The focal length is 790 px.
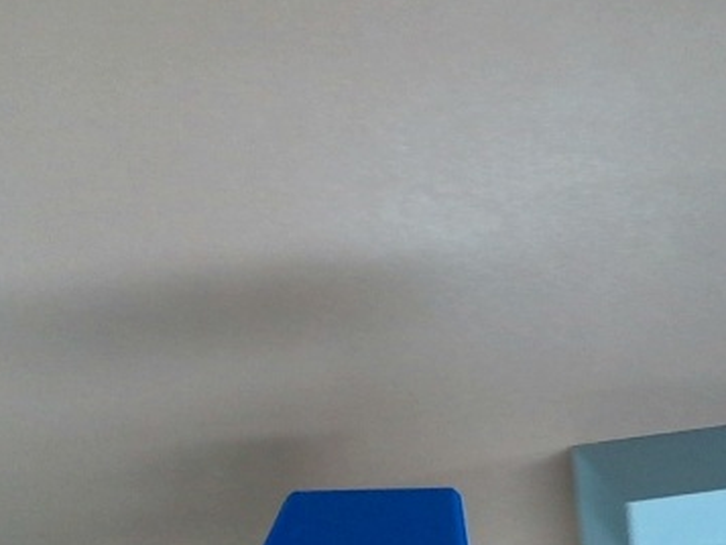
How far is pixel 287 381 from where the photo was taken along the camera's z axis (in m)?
0.333

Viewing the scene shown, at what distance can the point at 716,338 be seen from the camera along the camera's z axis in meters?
0.330

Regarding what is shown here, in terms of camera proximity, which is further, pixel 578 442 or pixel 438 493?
pixel 578 442

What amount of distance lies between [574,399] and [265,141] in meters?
0.170

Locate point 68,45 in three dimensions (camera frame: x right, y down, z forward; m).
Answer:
(-0.118, -0.091, 0.331)

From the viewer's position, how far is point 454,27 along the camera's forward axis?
328 mm

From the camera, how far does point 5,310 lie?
0.335m

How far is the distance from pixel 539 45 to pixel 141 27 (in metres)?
0.162

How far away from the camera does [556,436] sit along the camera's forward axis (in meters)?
0.332

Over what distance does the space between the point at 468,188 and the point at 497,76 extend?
0.155ft

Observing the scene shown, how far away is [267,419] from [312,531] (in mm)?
159

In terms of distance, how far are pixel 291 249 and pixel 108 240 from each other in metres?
0.076

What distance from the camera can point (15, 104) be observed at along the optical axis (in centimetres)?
33.2

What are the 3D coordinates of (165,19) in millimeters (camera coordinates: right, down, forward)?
(-79, -101, 330)

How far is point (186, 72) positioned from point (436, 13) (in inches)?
4.12

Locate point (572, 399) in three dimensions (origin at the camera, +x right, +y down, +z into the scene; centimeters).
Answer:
(9.1, 5.5, 33.2)

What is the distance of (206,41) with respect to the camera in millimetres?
330

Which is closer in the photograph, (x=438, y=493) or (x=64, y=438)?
(x=438, y=493)

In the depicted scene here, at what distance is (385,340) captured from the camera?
1.090 feet

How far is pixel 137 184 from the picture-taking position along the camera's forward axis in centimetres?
33.2
